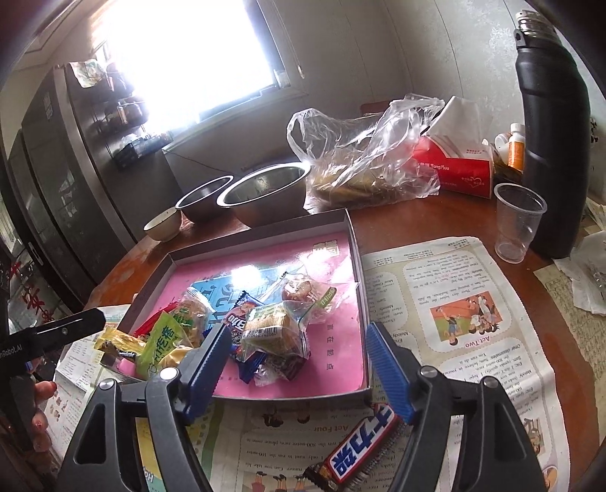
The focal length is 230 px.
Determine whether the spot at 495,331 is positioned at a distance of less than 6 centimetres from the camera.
No
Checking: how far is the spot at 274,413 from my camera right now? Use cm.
I'd estimate 15.5 centimetres.
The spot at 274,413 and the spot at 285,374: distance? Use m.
It comes to 0.042 metres.
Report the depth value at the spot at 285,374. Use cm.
The camera is 14.9 centimetres from the spot at 285,374.
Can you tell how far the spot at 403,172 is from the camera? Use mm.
About 276 millimetres.
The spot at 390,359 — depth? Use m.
The depth is 0.083 metres.
